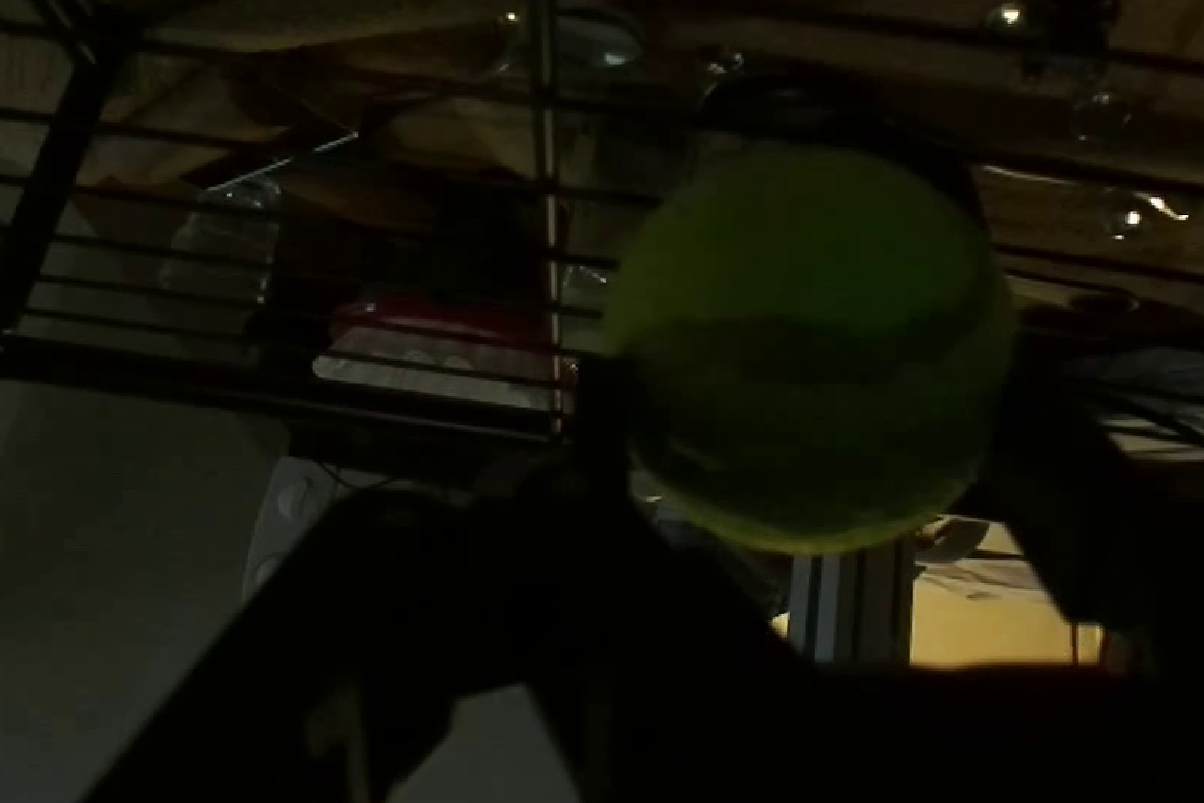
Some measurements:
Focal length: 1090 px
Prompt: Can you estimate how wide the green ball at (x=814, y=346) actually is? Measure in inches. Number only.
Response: 2.3

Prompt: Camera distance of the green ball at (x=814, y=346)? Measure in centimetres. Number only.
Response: 15.1

